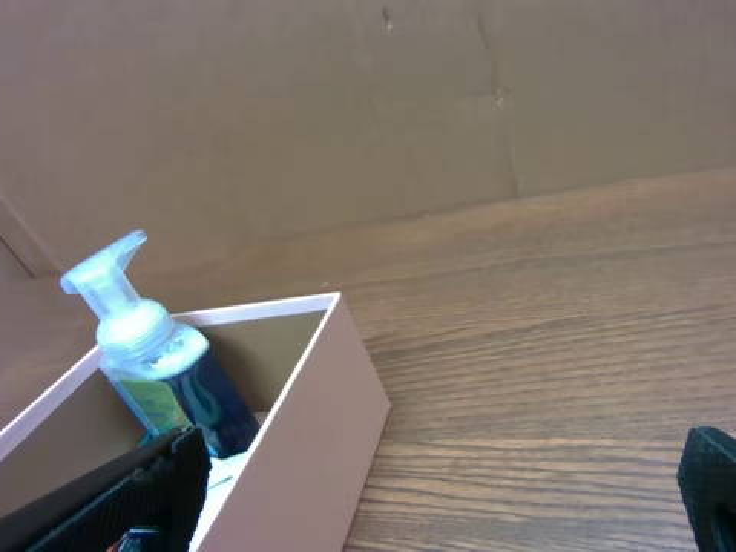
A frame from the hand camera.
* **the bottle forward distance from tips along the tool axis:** 0.18 m
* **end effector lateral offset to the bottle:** left: 0.17 m
